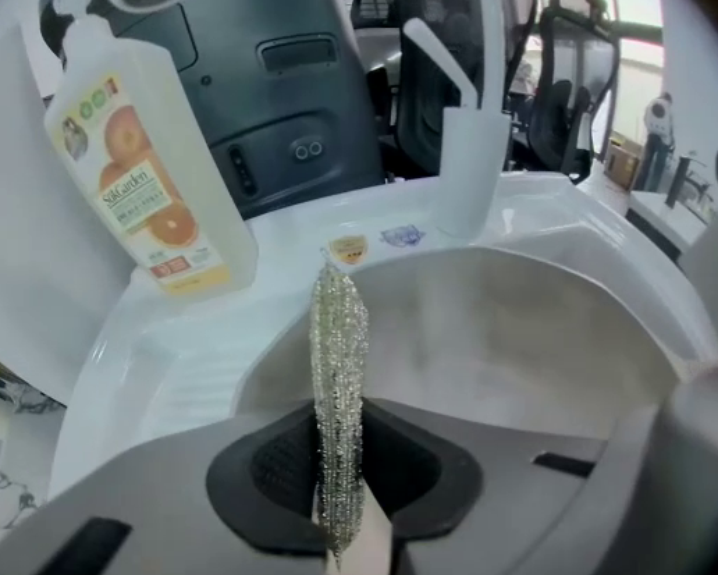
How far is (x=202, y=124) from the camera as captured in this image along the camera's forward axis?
0.733ft

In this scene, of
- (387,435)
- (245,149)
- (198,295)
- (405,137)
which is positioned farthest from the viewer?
(405,137)

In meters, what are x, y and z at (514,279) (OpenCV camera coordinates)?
(0.144, -0.009, 0.174)

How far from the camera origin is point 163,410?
0.468 feet

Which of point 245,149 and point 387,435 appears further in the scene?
point 245,149

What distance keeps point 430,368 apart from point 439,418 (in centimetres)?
12.1

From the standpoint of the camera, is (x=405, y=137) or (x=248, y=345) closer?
(x=248, y=345)

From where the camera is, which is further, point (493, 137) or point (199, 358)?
point (199, 358)

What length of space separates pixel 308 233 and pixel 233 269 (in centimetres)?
9.0

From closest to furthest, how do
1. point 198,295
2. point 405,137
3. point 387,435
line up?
point 387,435
point 198,295
point 405,137

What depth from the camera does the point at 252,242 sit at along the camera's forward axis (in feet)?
0.67

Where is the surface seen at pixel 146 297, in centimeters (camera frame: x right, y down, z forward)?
(-24.5, 0.8, 17.4)

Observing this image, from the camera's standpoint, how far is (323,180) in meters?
0.36

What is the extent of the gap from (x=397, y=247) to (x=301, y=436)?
6.89 inches

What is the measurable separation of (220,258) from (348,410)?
155 mm

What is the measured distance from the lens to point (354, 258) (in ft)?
0.66

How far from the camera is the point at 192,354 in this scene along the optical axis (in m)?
0.18

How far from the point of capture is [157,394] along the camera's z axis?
0.15 meters

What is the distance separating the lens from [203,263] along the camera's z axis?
0.15 metres

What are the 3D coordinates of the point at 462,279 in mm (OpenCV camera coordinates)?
(97, -8, 188)

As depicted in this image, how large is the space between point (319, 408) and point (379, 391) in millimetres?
116

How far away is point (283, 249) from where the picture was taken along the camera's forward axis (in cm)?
21.4

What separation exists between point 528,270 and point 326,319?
0.615ft
